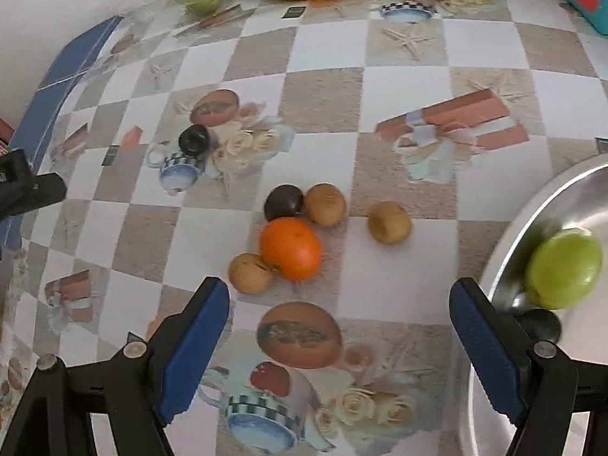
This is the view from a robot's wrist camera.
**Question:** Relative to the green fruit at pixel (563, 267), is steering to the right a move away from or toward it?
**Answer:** toward

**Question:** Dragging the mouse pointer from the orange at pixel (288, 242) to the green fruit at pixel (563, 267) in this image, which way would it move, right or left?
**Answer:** right

